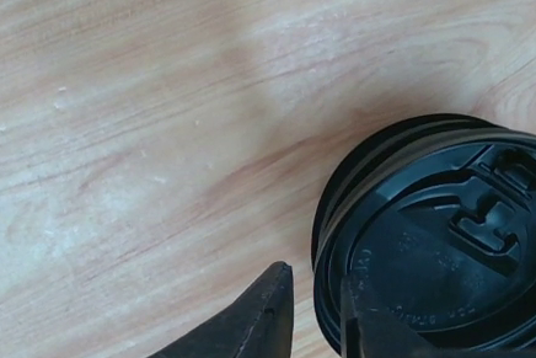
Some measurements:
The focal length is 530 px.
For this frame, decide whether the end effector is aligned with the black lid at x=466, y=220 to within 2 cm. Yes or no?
No.

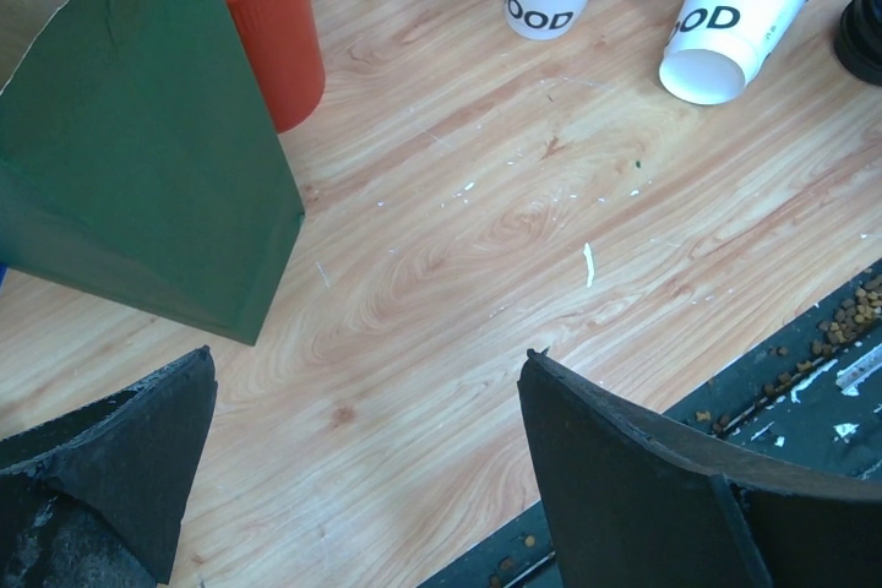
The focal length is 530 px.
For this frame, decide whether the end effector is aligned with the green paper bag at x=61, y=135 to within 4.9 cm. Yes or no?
No.

